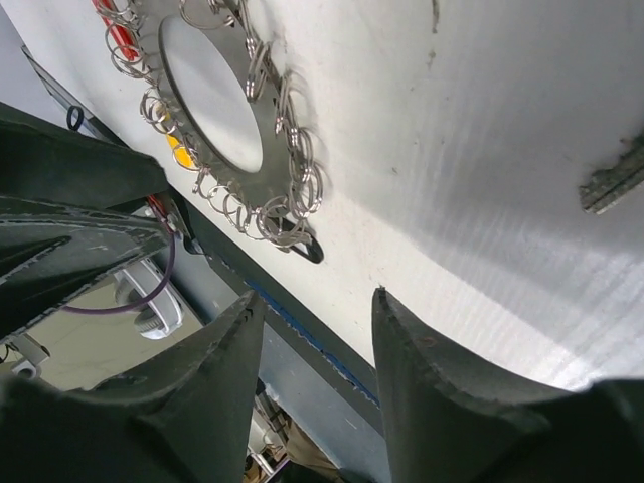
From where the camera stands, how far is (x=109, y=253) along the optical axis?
0.543ft

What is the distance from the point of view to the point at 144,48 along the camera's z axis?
0.819ft

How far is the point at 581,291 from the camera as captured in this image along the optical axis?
0.121 m

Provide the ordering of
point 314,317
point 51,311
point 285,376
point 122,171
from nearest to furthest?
point 51,311 < point 122,171 < point 314,317 < point 285,376

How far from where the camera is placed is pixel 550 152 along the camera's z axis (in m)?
0.103

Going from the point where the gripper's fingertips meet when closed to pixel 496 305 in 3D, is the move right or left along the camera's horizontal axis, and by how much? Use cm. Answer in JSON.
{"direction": "right", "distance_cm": 6.3}

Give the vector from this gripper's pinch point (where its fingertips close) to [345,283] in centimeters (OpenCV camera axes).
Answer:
(1.5, 0.4, 9.1)

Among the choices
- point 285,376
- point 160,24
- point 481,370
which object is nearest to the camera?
point 481,370

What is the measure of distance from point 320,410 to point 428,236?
0.425 m

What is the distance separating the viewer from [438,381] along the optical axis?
72 millimetres

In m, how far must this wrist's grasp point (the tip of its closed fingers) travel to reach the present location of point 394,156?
0.055

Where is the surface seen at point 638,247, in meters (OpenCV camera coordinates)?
(0.074, 0.001, 0.101)

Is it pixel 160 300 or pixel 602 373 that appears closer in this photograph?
pixel 602 373

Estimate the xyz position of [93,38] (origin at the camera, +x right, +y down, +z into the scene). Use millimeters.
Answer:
(-172, -152, 324)

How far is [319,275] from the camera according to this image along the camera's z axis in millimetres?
262

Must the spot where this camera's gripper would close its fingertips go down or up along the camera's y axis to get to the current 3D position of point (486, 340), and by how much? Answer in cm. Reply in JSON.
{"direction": "down", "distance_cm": 2.0}

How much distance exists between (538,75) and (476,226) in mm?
53

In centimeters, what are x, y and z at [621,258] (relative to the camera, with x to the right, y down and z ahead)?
(7.3, 0.4, 10.6)

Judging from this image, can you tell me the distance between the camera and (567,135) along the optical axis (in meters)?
0.098

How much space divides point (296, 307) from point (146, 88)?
0.193 meters

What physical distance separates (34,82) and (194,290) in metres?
0.387

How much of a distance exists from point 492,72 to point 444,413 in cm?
8.0

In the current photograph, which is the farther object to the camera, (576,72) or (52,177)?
(52,177)

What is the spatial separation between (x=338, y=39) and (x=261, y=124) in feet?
0.238

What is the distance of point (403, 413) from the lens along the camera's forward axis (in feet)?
0.299

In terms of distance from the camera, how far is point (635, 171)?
91 mm

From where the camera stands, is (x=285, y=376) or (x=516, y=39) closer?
(x=516, y=39)
